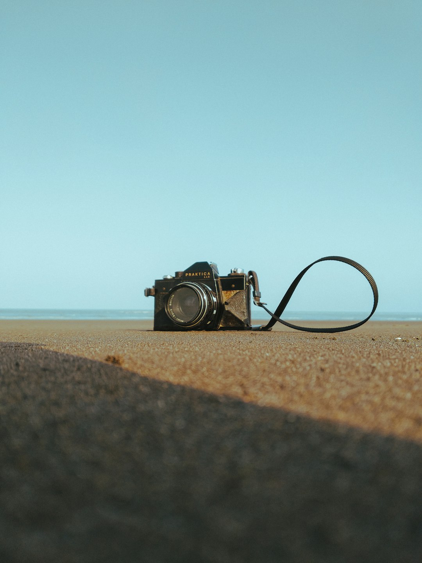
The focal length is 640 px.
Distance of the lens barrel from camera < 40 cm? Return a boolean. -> False
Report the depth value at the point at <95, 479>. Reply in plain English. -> Looking through the camera, the point at <95, 479> is about 33.6 cm away.
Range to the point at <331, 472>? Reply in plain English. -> The point at <331, 472> has a depth from the camera of 33.7 cm.
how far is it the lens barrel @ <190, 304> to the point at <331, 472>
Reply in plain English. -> The straight-line distance between the lens barrel @ <190, 304> and the point at <331, 472> is 51.3 cm.
